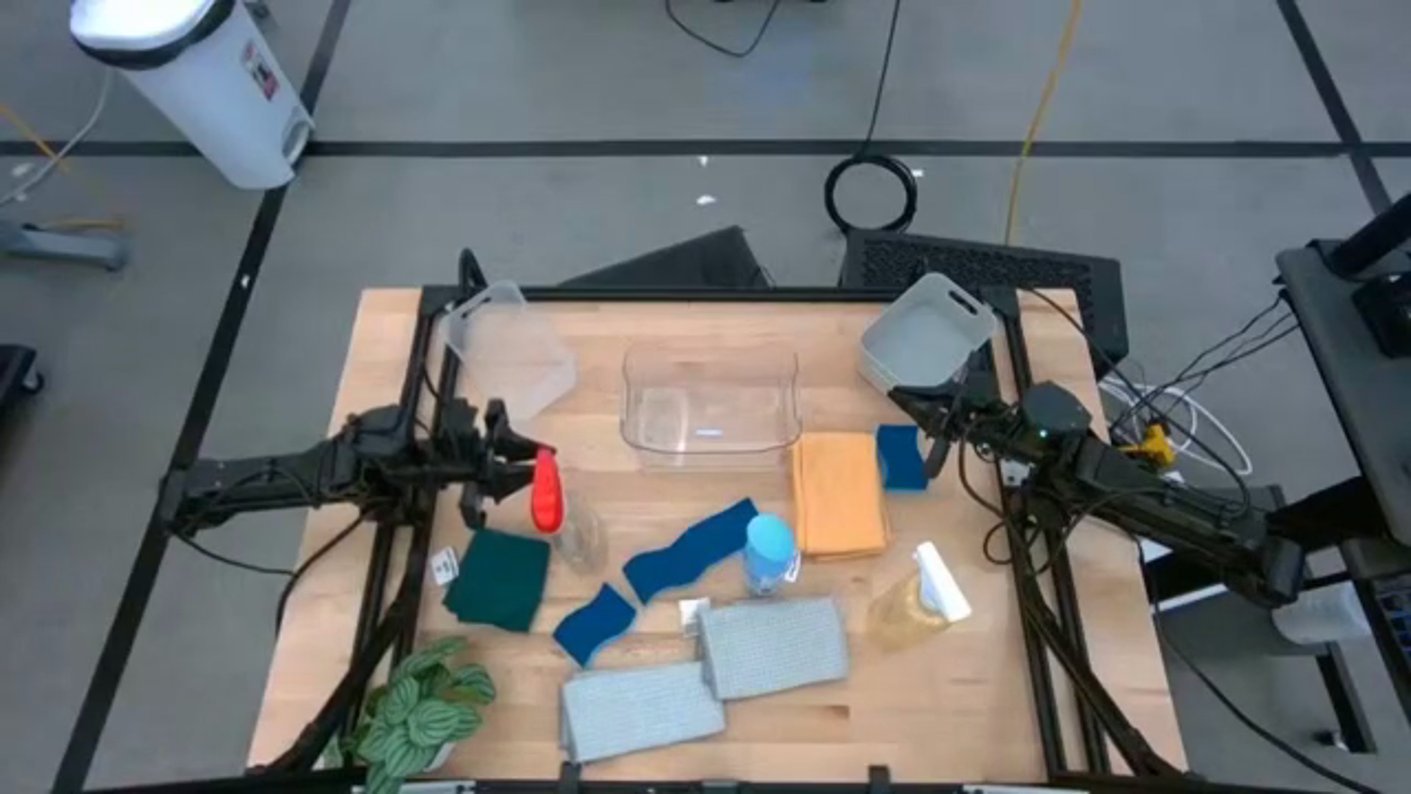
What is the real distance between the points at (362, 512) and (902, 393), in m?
0.737
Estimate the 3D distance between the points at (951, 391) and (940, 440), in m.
0.085
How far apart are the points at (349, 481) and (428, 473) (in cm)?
8.9
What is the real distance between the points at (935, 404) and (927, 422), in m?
0.036
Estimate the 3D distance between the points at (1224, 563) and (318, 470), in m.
1.108
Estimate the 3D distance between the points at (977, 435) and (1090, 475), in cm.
13.7
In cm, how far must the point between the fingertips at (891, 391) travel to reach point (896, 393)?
1.1
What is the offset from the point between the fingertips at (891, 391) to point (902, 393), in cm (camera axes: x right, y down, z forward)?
1.1, 0.3, -1.3
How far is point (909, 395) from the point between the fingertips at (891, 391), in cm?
2.6
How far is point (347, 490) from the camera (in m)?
0.853
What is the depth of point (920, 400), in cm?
92.7
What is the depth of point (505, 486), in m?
0.876
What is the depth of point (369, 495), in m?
0.899
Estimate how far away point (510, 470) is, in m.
0.863
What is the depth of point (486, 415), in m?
0.909
